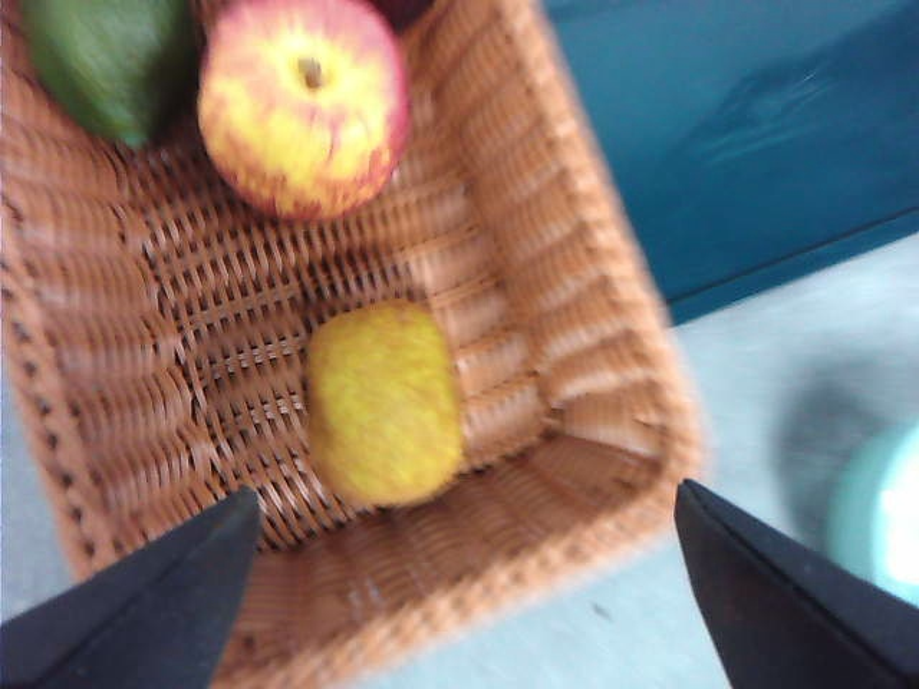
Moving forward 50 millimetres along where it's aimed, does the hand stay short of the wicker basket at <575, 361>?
Yes

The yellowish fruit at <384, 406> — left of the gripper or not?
Yes

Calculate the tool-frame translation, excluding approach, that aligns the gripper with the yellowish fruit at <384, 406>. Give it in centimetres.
Left: 2.9 centimetres and down: 2.2 centimetres

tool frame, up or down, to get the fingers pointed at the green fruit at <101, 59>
Up

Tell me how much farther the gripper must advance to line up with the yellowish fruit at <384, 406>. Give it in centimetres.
8.6 centimetres

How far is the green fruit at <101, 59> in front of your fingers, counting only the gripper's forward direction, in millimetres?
127 millimetres

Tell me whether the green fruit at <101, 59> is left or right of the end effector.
Left

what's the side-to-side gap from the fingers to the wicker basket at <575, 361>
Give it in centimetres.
Right: 3.9 centimetres

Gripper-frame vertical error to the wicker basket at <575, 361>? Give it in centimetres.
Down: 2.3 centimetres

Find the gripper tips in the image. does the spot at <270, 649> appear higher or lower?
Lower

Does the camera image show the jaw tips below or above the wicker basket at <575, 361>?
Below

